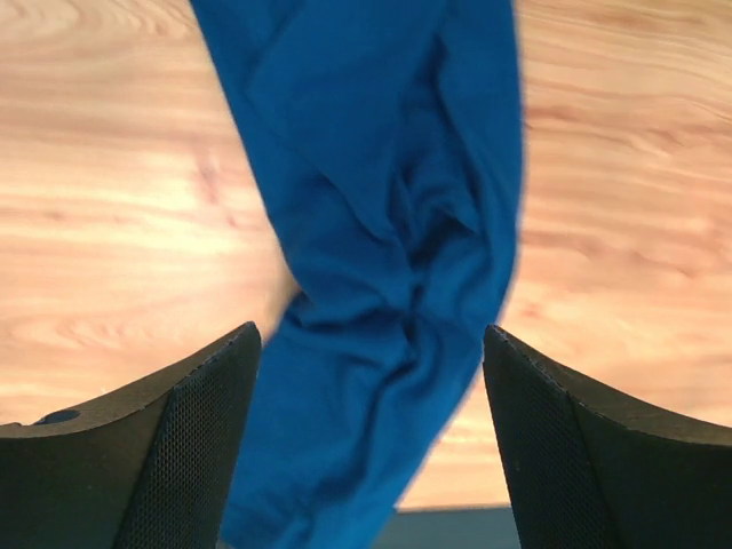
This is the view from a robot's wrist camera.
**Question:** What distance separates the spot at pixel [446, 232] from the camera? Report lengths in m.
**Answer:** 0.333

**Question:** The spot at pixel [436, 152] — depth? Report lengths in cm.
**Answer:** 32.6

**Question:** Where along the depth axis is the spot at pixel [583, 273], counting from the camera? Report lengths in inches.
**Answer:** 15.4

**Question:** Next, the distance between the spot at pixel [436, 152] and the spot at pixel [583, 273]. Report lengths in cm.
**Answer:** 17.7

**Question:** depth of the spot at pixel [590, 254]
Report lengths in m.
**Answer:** 0.387

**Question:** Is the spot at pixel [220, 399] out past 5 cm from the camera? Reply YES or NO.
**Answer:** YES

